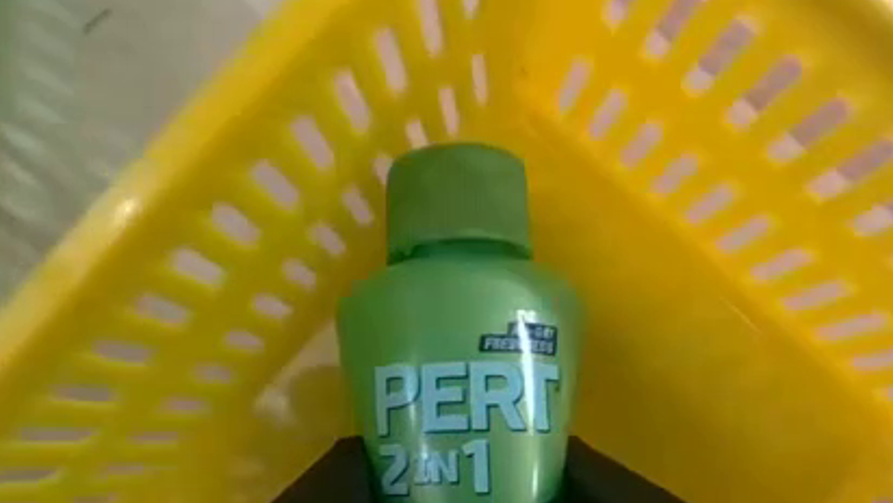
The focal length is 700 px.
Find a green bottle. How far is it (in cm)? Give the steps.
Pixel: (460, 321)
Edges: (365, 436), (566, 436)
Size in pixels = 566 - 365 = 201 px
Physical size ≈ 2.5 cm
Depth = focal length · physical size / size in pixels = 700 · 2.5 / 201 = 8.7 cm
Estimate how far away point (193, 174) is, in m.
0.078
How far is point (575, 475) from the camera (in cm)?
8.9
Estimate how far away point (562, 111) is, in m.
0.118
